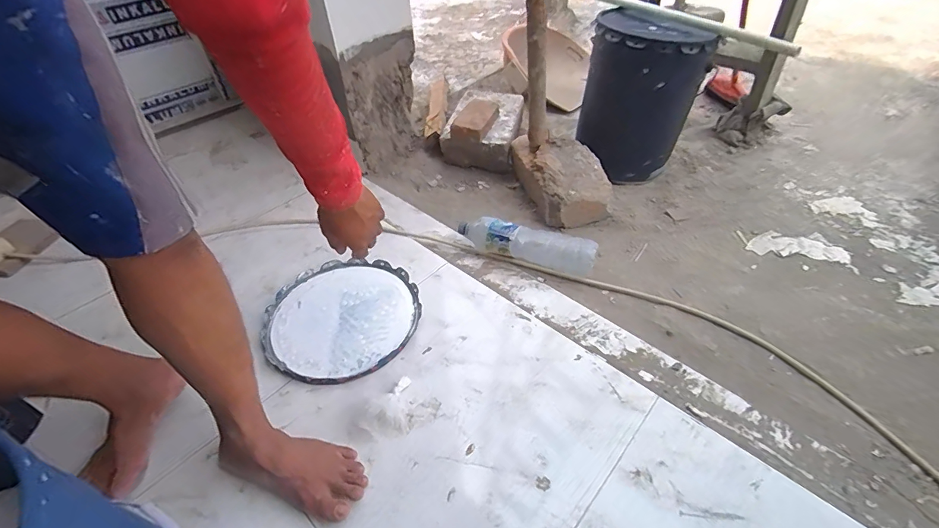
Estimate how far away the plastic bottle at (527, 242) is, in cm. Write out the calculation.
Opposite edges: (457, 229), (595, 260)
Actual size ≈ 32.0 cm
Apparent size = √((595 - 457)² + (260 - 229)²) = 141 px
Focal length ≈ 420 px
Distance = focal length × actual size / apparent size = 420 × 32.0 / 141 = 95.3 cm
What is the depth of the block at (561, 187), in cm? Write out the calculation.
Opposite edges: (519, 181), (610, 182)
Actual size ≈ 23.8 cm
Apparent size = √((610 - 519)² + (182 - 181)²) = 91 px
Distance = focal length × actual size / apparent size = 420 × 23.8 / 91 = 109.8 cm
